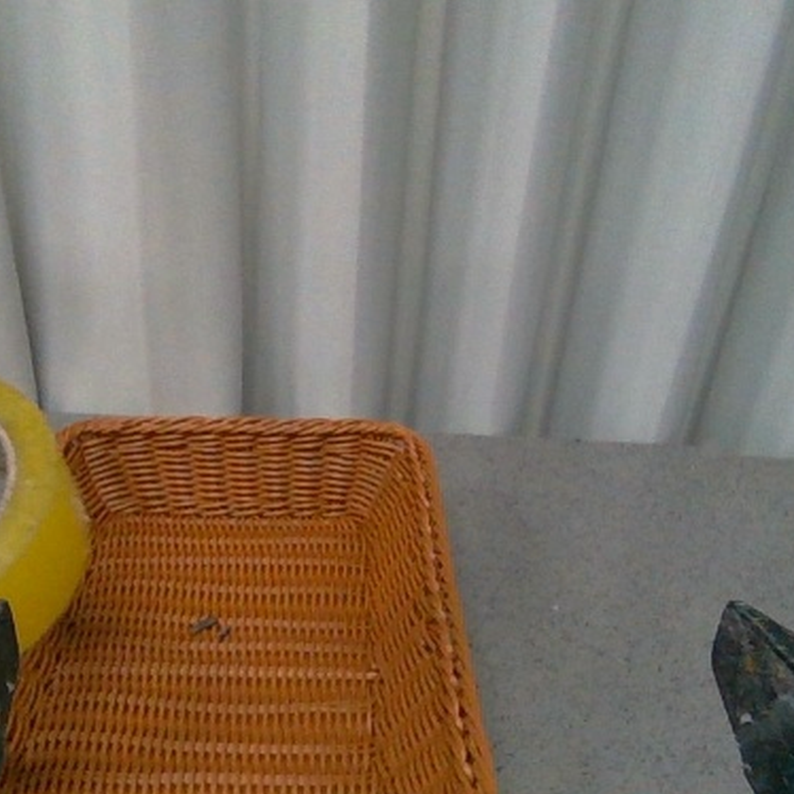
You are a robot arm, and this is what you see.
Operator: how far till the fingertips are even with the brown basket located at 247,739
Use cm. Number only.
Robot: 20.4
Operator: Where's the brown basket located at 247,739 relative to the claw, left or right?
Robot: left
